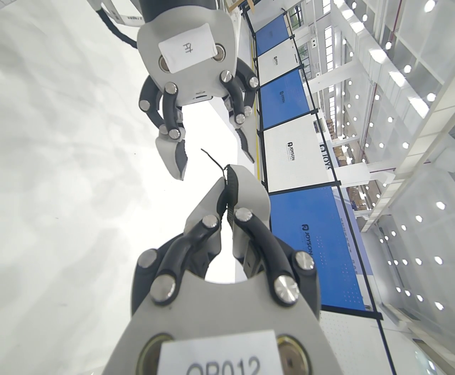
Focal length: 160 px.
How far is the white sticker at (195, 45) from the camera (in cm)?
13.9
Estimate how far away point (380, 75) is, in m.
4.356
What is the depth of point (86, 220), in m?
0.211
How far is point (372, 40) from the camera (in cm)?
441.3
